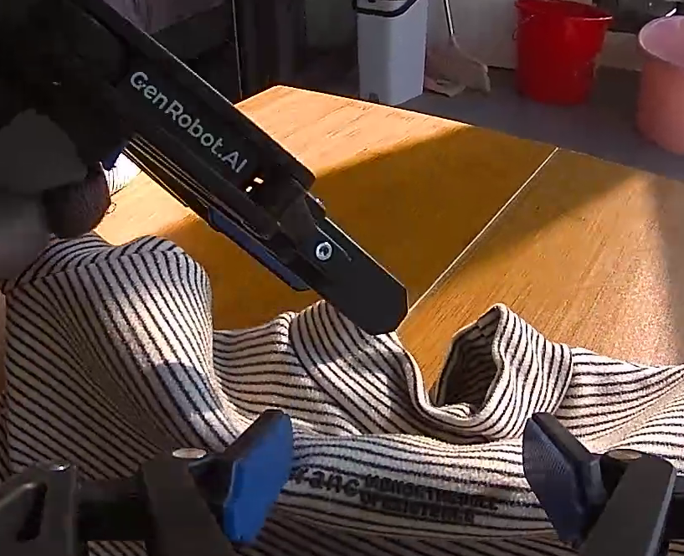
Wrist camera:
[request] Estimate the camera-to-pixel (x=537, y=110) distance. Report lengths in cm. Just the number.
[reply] 196.0
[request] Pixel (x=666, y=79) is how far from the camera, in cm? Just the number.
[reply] 161.2
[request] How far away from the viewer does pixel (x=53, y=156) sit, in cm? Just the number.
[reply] 16.4
